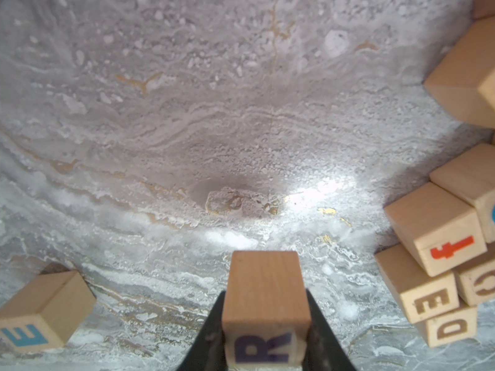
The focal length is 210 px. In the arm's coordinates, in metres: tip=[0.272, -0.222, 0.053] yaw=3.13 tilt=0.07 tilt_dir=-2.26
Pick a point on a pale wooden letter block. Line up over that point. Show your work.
Pale wooden letter block: pixel (36, 322)
Spot straight below the gripper: (266, 300)
Offset right in the image ≈ -0.128 m
Offset up in the image ≈ -0.028 m
Image right, in the arm's axes = (cos(yaw), sin(yaw)) = (cos(3.13), sin(3.13)) = (-1.000, 0.012)
Image up, in the arm's axes = (-sin(yaw), cos(yaw)) = (-0.012, -1.000)
Move = offset right * image right + offset up * image up = -0.128 * (-1.000, 0.012) + (-0.028) * (-0.012, -1.000) = (0.128, 0.026) m
Goal = tip + move = (0.272, -0.222) + (0.128, 0.026) = (0.400, -0.196) m
Length of the move = sqrt(0.128^2 + 0.026^2) = 0.131 m
Lined up already (within 0.02 m)? 0.131 >= 0.02, so no
